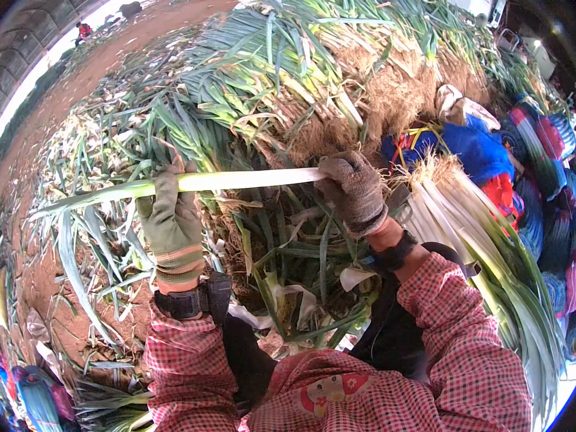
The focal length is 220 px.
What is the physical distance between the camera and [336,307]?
0.610 meters

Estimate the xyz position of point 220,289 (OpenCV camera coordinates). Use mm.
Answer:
(-86, 92, 260)

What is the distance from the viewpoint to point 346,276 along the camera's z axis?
593 mm

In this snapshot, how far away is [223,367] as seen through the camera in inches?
9.84

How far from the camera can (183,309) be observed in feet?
0.761

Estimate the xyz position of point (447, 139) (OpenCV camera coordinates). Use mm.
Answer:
(691, -334, 727)

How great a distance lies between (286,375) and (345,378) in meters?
0.140

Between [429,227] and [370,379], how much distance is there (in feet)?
1.310

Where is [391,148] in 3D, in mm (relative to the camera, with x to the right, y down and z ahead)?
(464, -302, 879)

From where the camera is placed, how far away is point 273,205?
2.527ft

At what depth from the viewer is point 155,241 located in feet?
0.722

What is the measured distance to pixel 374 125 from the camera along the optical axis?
2.741ft

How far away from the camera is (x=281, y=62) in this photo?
70.4 cm

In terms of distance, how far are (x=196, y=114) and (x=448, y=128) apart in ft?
3.835

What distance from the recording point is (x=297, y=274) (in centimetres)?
68.1
